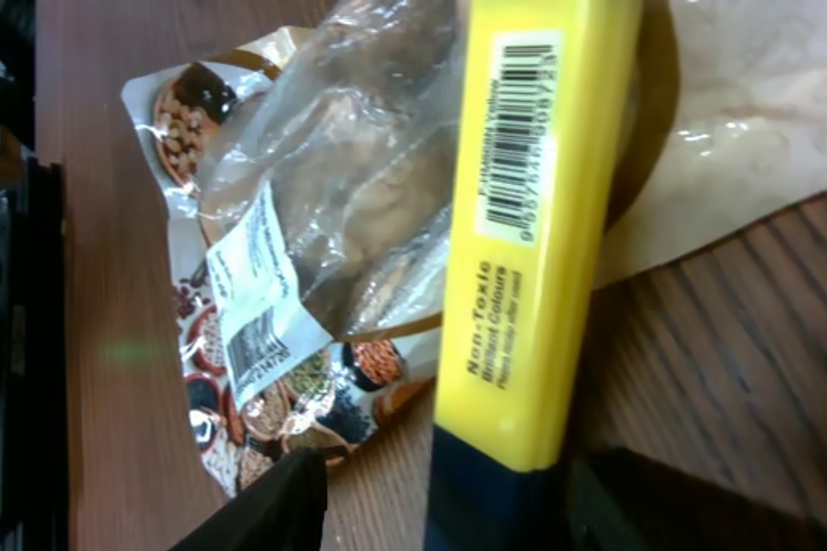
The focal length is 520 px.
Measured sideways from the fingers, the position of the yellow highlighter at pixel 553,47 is 0.6 inches right.
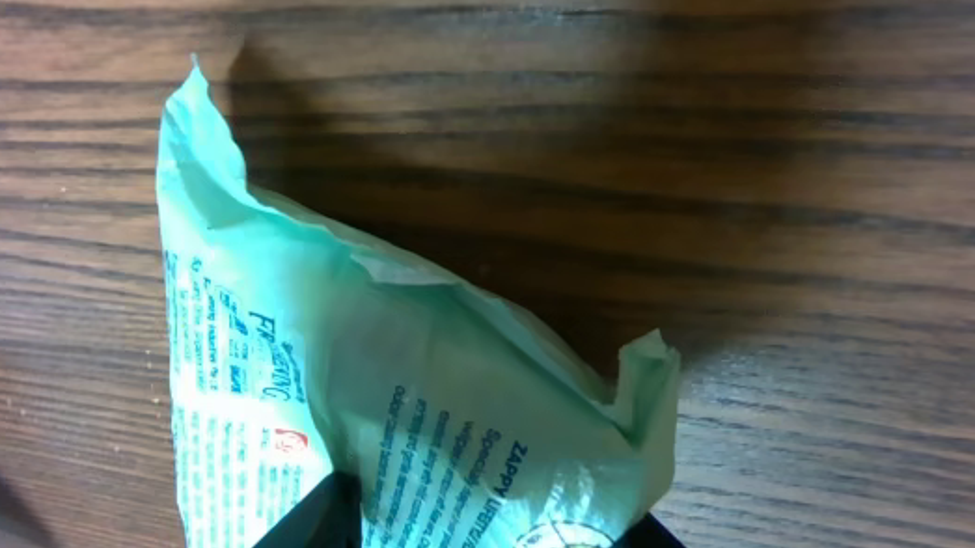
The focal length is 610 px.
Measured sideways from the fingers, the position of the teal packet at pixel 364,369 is 0.6 inches left.
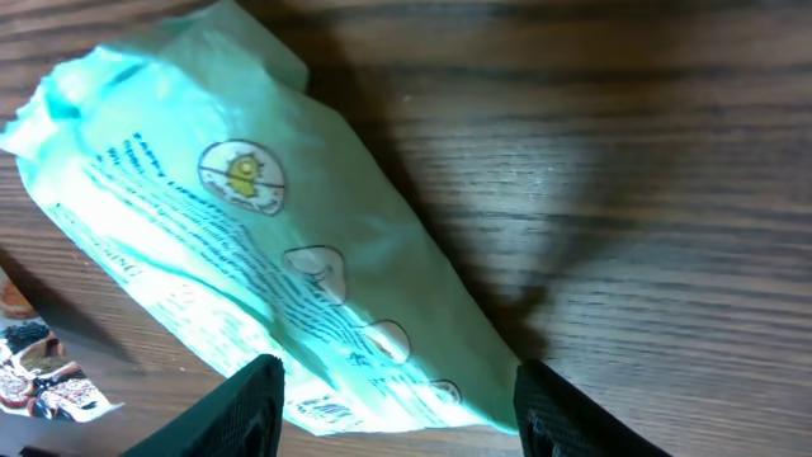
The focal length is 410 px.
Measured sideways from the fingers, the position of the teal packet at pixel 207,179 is 1.4 inches left.
